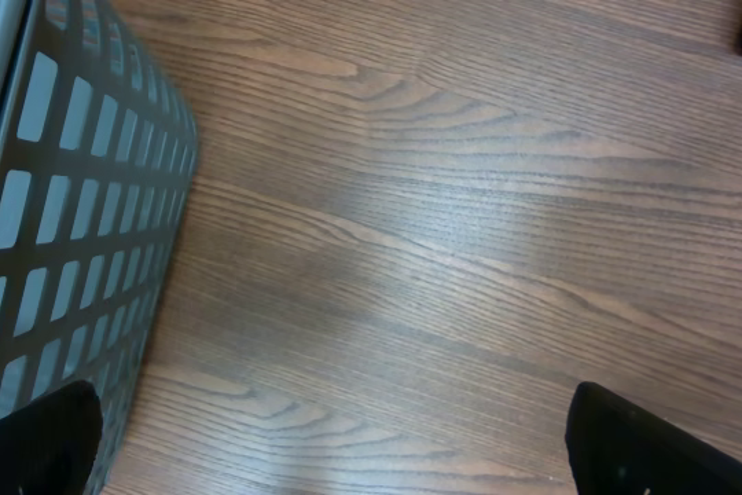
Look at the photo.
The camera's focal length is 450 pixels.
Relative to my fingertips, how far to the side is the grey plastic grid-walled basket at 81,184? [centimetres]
9.9 cm left, roughly.
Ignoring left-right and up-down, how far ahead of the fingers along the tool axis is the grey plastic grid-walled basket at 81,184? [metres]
Around 0.102 m to go.
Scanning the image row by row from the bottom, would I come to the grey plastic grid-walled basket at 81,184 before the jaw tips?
No.
